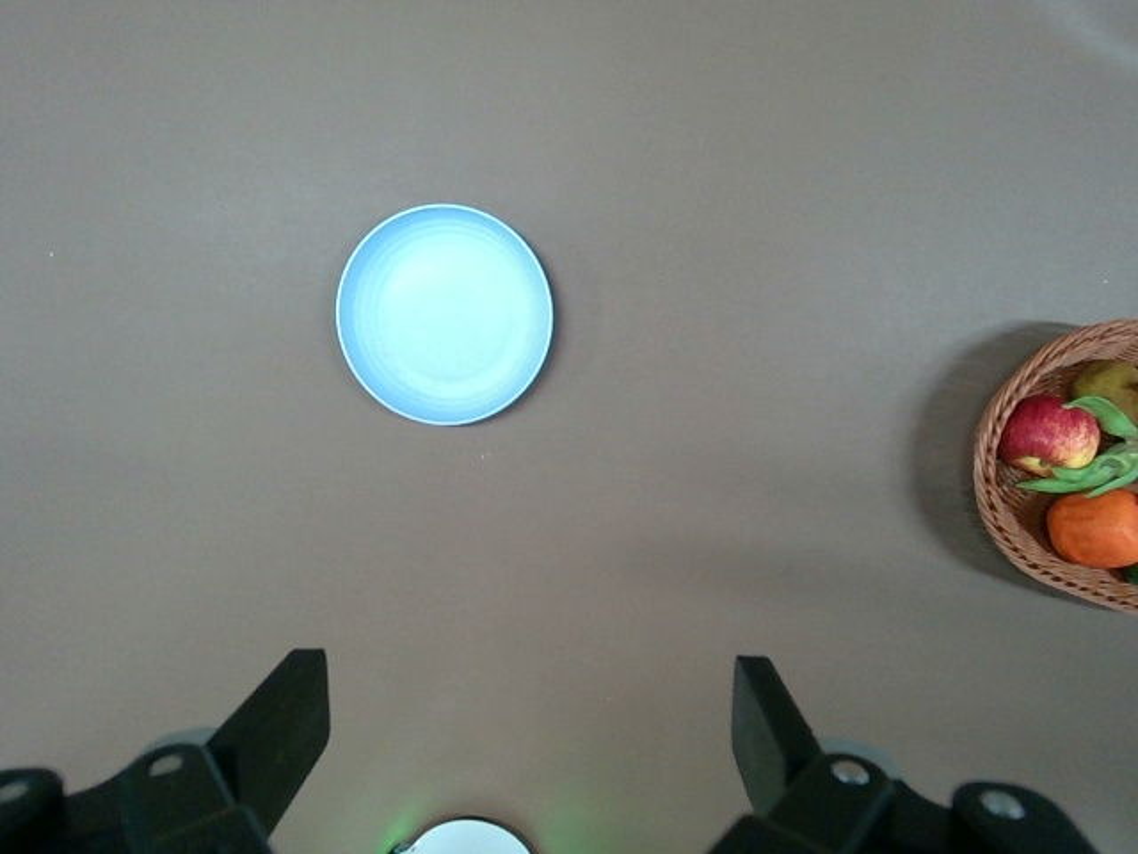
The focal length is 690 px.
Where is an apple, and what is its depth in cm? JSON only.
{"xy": [1049, 435], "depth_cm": 57.3}
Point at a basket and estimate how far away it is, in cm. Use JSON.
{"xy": [1014, 515], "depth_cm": 64.1}
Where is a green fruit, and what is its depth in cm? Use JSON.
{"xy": [1108, 378], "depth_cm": 59.7}
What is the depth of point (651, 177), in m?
0.631
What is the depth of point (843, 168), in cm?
62.6
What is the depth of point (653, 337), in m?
0.652
